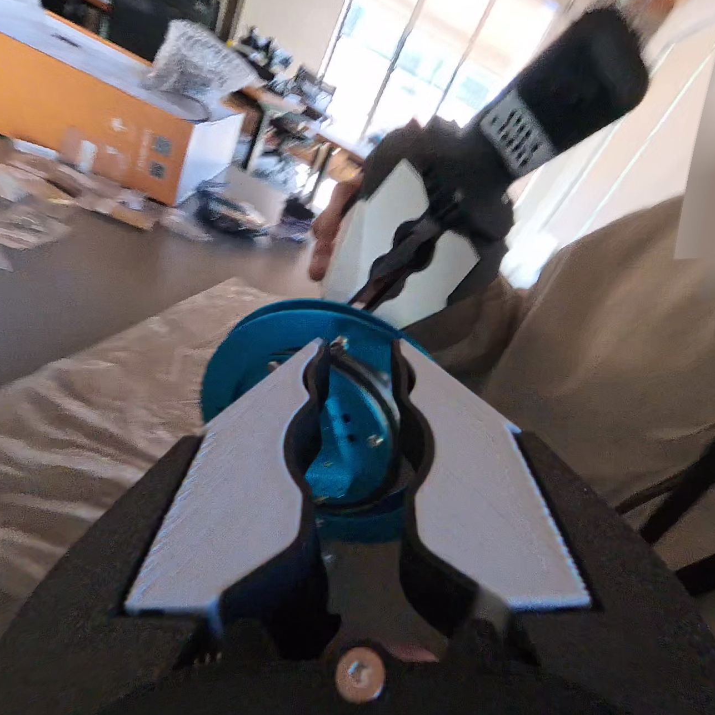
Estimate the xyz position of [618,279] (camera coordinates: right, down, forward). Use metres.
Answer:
(0.178, -0.052, 0.304)

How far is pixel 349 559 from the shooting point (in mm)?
220

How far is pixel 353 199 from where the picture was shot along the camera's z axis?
244mm

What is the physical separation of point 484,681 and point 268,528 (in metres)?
0.04

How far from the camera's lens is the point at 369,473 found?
0.17 m

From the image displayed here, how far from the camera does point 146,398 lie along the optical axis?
0.819 feet

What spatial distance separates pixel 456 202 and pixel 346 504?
162 millimetres

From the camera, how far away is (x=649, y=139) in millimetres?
3774

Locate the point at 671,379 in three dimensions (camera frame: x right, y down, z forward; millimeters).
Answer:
(166, 13, 231)

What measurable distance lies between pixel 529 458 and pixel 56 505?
0.18 m

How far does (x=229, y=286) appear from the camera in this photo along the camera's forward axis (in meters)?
0.41

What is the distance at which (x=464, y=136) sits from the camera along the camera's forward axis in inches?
10.02

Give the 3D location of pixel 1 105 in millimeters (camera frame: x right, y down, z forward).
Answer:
(-330, -231, 441)

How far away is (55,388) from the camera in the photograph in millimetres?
227

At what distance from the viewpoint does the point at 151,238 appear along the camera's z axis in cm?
41.9
